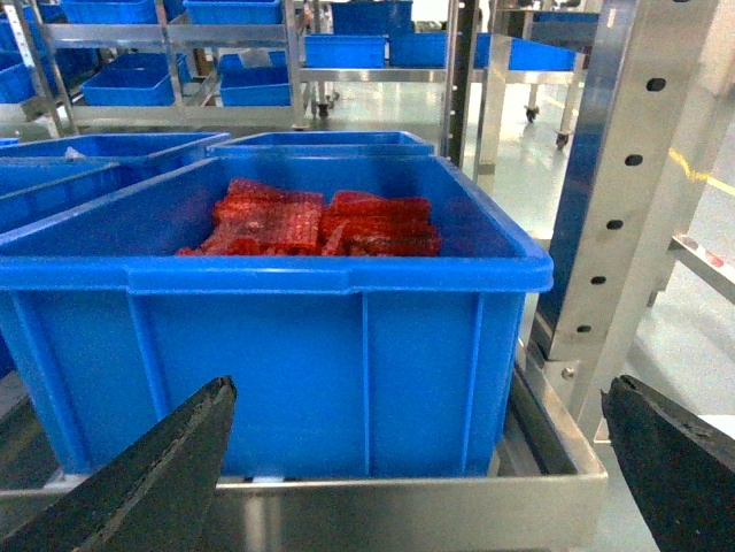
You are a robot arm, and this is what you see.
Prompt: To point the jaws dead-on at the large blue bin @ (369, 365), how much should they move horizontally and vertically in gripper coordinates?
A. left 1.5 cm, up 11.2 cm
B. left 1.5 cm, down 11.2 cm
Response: B

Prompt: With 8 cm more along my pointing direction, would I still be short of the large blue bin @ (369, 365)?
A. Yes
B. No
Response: A

